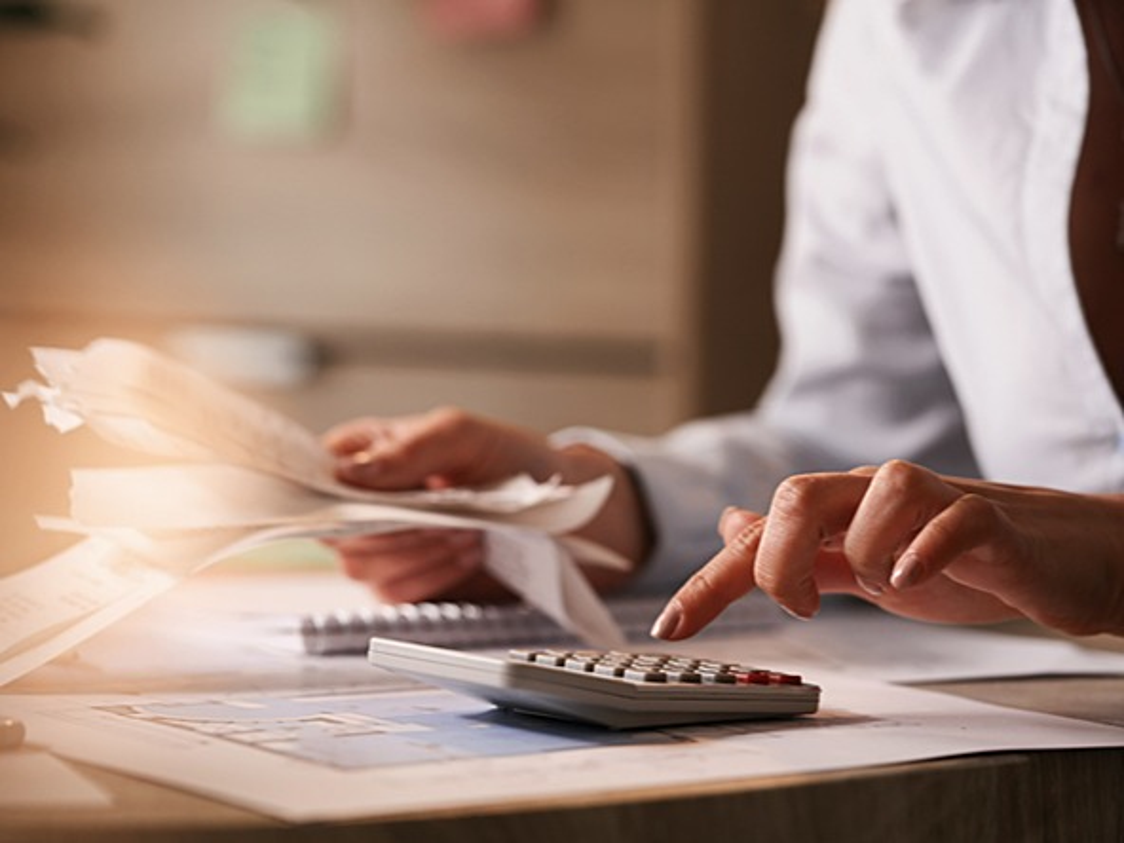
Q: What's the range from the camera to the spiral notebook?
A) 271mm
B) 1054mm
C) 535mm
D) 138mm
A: B
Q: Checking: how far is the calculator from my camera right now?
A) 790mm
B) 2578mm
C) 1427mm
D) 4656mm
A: A
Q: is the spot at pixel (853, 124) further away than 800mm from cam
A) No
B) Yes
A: B
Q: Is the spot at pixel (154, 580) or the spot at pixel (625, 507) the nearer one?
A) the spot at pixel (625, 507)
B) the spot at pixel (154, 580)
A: B
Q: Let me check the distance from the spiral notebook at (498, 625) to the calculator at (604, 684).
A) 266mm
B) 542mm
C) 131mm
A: A
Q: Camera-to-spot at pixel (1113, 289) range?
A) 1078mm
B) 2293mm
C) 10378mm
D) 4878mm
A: A
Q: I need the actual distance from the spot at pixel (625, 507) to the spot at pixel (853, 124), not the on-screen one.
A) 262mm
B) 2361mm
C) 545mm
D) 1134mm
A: A
